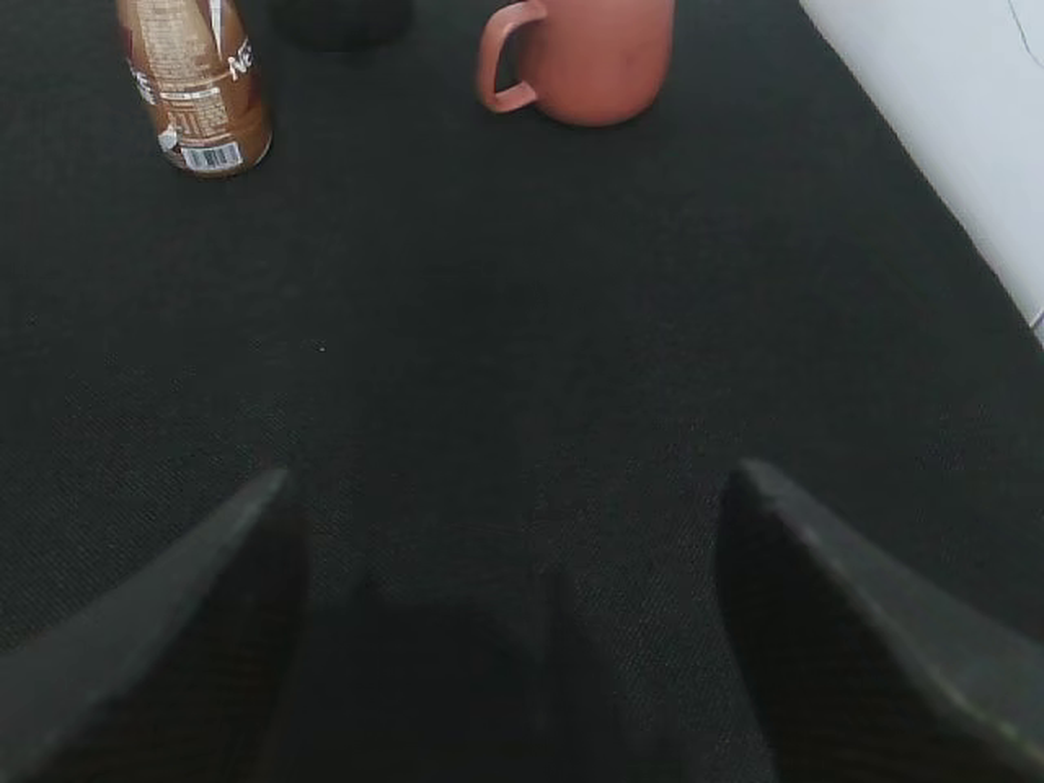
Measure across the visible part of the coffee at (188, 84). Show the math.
Actual size ≈ 5.4 cm
Endpoints: (141, 96), (253, 68)
Apparent size = √((253 - 141)² + (96 - 68)²) = 115 px
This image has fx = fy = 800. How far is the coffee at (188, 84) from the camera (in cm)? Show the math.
Depth = focal length · actual size / apparent size = 800 · 5.4 / 115 = 37.6 cm
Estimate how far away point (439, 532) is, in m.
0.31
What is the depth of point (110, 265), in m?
0.38
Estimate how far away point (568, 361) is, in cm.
35.4
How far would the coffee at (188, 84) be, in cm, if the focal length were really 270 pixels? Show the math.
Depth = focal length · actual size / apparent size = 270 · 5.4 / 115 = 12.7 cm
